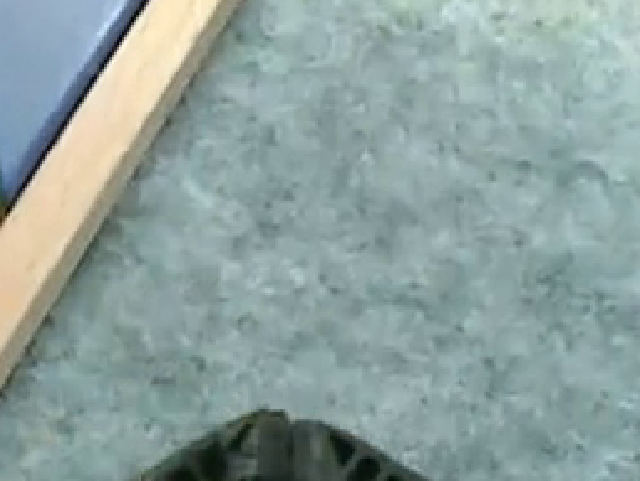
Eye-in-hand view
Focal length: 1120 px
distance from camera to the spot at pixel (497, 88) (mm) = 182
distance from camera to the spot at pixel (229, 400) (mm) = 161
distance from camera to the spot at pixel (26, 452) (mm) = 155
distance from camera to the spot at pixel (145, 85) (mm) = 167
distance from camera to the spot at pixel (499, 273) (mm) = 171
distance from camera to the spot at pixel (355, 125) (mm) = 178
